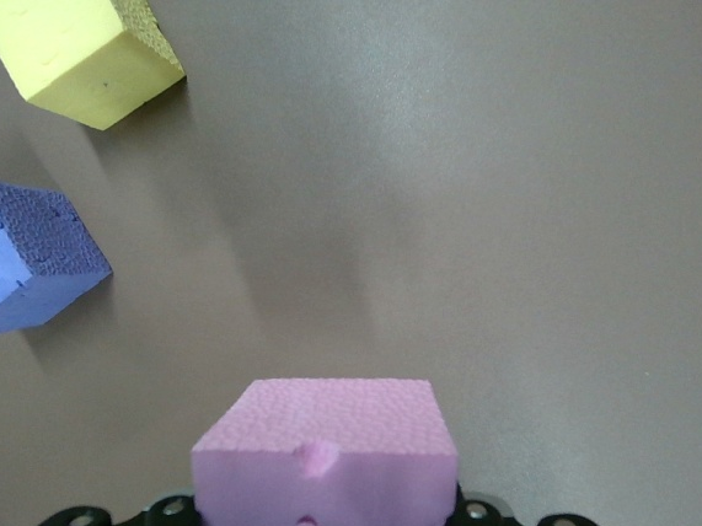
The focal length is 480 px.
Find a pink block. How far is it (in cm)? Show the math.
Position in the image: (327, 476)
Edges: (194, 484), (455, 484)
Size in pixels = 455 − 194 = 261 px
Real size ≈ 5.7 cm
Depth = focal length × real size / size in pixels = 480 × 5.7 / 261 = 10.5 cm
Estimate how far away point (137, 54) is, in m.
0.24
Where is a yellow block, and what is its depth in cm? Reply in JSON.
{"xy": [86, 60], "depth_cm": 22.3}
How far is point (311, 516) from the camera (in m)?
0.10
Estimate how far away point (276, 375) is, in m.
0.29
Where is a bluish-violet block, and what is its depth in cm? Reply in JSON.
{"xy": [37, 258], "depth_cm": 24.3}
